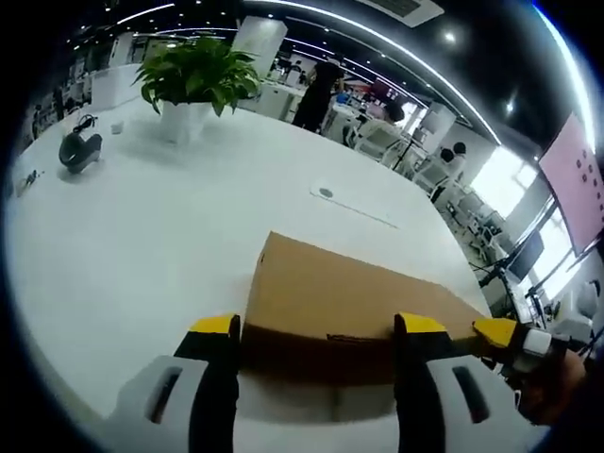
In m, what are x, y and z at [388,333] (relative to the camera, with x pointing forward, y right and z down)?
(0.104, 0.046, 0.063)

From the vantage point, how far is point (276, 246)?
0.18m

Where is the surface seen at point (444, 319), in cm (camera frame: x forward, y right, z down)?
(15.0, 12.9, 8.7)

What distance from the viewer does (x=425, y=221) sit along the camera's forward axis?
72.3cm

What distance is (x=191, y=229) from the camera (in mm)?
280

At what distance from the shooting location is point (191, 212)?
11.93 inches

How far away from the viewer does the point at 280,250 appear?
17.7 cm

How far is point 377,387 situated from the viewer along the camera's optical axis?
0.695 feet

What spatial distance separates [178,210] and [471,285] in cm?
88.1

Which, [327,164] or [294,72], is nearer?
[327,164]

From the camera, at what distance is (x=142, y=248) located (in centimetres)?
21.4

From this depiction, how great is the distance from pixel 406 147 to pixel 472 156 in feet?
9.54

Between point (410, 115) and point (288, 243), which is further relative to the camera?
point (410, 115)

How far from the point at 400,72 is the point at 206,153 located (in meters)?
6.42

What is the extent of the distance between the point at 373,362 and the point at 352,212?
1.440 ft

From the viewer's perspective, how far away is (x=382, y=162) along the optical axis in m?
2.51

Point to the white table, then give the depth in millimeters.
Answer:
[142, 245], 217 millimeters

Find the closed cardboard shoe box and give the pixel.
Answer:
(349,302)

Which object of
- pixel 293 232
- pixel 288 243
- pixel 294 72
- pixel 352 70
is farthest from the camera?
pixel 352 70
